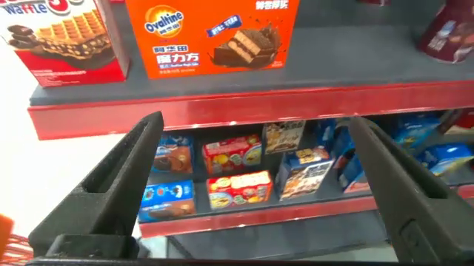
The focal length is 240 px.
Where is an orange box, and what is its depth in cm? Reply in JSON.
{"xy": [203, 37], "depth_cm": 26.7}
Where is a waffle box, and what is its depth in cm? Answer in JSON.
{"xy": [60, 32], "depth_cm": 23.9}
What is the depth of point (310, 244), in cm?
102.2
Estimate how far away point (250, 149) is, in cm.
65.0
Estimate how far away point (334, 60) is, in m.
0.34
